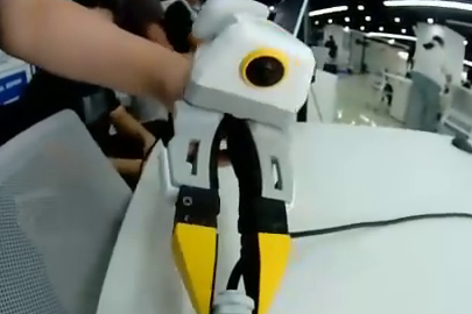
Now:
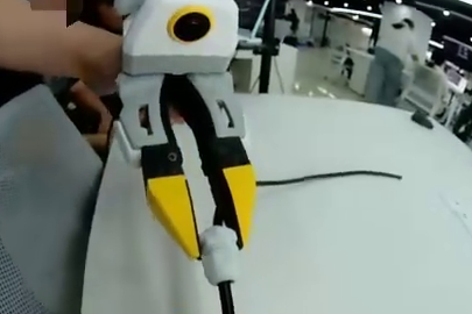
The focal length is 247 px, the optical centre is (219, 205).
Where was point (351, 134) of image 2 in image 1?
[394, 164]
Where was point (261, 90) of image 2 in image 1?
[299, 118]
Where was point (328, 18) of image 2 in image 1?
[365, 43]
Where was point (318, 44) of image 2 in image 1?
[358, 71]
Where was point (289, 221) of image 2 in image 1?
[325, 264]
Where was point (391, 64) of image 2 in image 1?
[429, 88]
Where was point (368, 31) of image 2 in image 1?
[405, 55]
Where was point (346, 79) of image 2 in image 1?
[387, 106]
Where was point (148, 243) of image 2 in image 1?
[170, 280]
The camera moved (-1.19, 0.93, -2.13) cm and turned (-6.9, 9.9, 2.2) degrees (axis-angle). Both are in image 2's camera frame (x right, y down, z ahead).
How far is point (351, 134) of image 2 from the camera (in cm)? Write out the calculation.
Same point in image 1: (394, 164)
Lens distortion: too large to triangulate
Depth by eye ≈ 46.9 cm
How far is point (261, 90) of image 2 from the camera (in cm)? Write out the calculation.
Same point in image 1: (299, 118)
Lens distortion: too large to triangulate
Depth by eye ≈ 76.2 cm
